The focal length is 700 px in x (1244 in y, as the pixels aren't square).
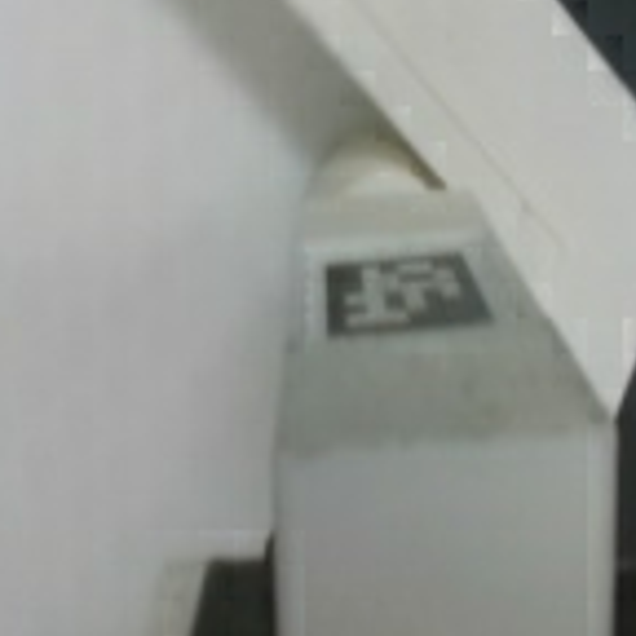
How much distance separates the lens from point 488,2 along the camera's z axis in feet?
0.405

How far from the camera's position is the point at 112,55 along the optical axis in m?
0.149

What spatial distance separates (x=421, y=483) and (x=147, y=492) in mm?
112

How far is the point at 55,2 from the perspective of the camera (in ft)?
0.481

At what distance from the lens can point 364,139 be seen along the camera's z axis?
15.0 cm

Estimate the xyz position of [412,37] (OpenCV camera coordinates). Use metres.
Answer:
(0.017, -0.029, 0.124)

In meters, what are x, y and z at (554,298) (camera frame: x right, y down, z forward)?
(0.046, -0.002, 0.133)

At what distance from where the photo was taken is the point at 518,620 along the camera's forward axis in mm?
65

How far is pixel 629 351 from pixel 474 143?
0.040 m

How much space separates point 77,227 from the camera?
6.07 inches

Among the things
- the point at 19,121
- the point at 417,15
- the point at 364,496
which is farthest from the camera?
the point at 19,121

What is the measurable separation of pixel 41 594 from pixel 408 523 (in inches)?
5.00

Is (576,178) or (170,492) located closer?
(576,178)

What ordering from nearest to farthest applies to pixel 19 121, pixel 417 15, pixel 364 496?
pixel 364 496 < pixel 417 15 < pixel 19 121

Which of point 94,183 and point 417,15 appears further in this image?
point 94,183

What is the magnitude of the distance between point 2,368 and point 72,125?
0.111 ft

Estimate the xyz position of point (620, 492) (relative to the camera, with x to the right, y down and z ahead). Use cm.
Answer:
(7.5, 2.4, 16.9)

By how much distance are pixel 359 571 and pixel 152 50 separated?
10.3 centimetres

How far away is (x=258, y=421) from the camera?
162 millimetres

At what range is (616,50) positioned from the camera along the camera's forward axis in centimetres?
15.3

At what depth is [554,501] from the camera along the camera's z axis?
2.51 inches

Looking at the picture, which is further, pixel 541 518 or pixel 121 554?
pixel 121 554

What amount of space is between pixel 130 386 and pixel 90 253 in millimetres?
19
